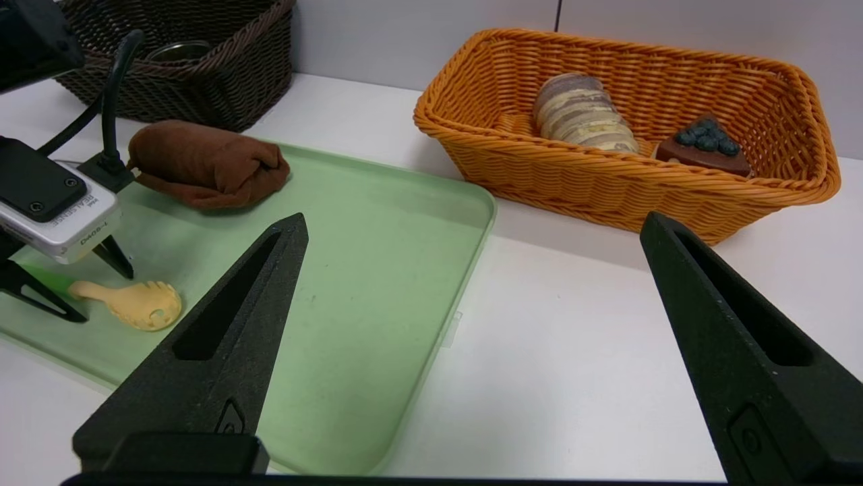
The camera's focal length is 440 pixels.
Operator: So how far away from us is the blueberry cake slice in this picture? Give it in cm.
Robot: ~34.3 cm
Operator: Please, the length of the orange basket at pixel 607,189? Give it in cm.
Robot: ~29.5 cm
